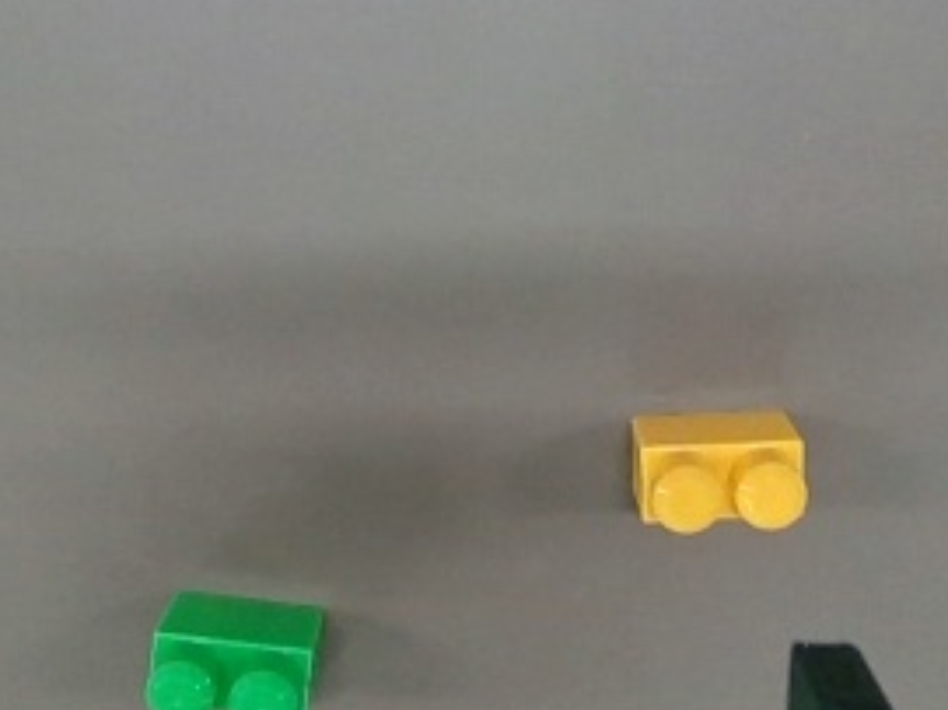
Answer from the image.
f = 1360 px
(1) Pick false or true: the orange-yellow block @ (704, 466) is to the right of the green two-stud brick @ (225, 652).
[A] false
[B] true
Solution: B
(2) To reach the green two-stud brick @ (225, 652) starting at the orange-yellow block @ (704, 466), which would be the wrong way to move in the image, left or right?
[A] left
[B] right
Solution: B
